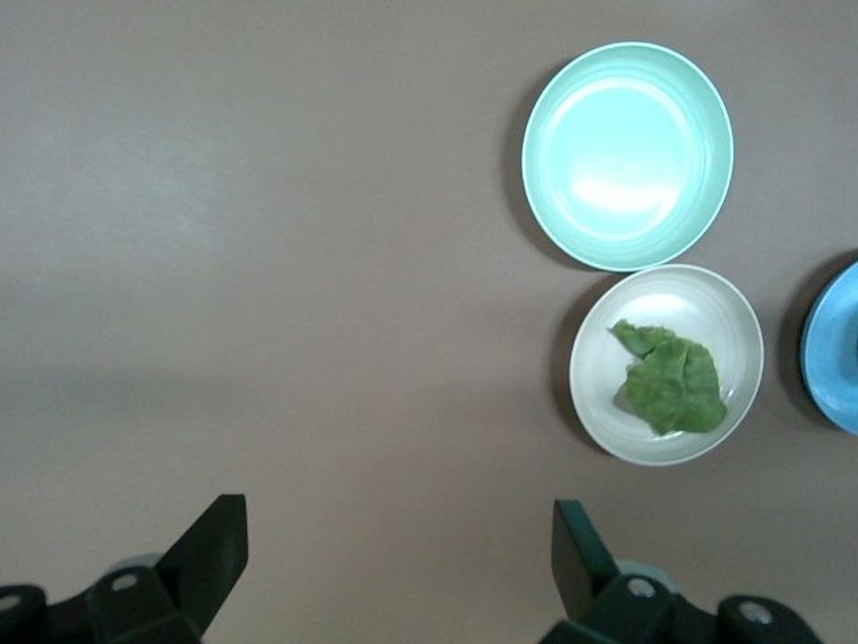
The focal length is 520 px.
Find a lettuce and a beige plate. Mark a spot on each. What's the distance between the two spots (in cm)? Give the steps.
Lettuce: at (669, 383), depth ≈ 50.0 cm
Beige plate: at (724, 317), depth ≈ 51.0 cm
Gap in the image plane ≈ 8.7 cm
Depth gap = 51.0 - 50.0 = 1.0 cm
Straight-line distance = √(gap in the image plane² + depth gap²) = √(8.7² + 1.0²) = 8.8 cm
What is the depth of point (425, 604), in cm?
53.7
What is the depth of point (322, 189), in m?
0.46
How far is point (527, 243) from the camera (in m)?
0.49
